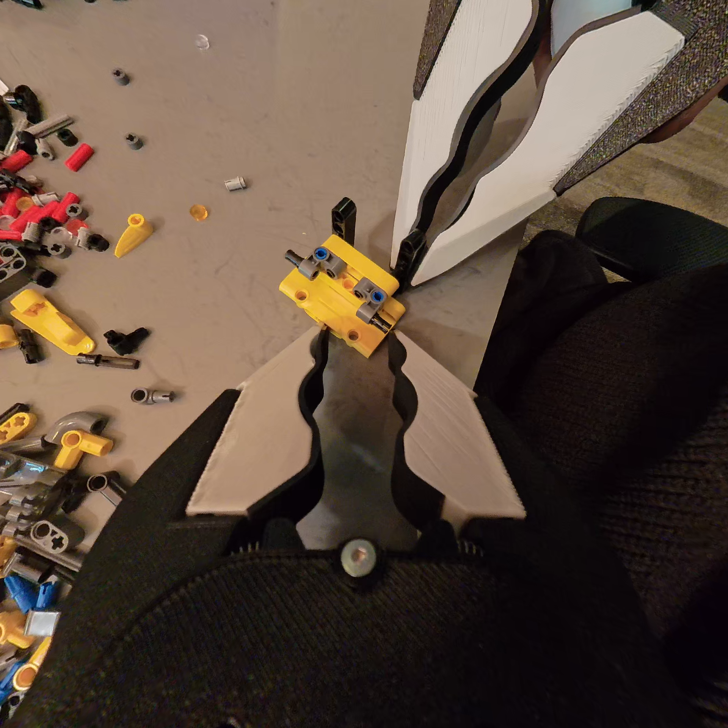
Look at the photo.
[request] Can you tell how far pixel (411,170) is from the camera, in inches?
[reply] roughly 4.9in
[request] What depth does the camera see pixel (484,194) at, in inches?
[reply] roughly 4.5in
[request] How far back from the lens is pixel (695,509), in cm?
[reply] roughly 11.1cm
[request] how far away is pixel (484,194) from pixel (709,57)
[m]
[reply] roughly 0.058m
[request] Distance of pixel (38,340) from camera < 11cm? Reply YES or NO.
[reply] NO
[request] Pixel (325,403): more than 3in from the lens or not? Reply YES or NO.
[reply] YES
